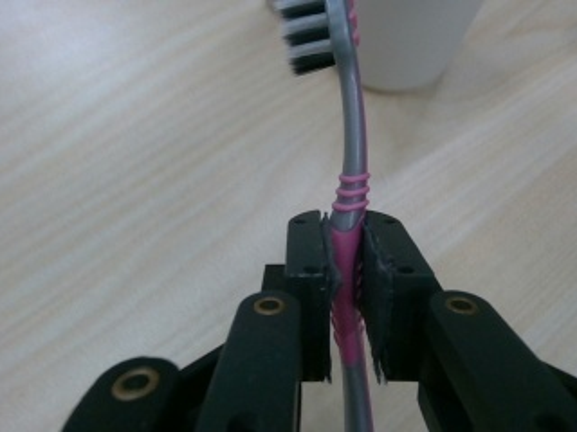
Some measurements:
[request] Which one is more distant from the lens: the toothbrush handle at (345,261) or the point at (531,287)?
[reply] The point at (531,287).
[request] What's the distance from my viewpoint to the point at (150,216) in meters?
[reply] Approx. 0.178m.
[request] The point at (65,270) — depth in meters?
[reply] Approx. 0.170m.
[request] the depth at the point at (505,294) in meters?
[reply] Approx. 0.161m.
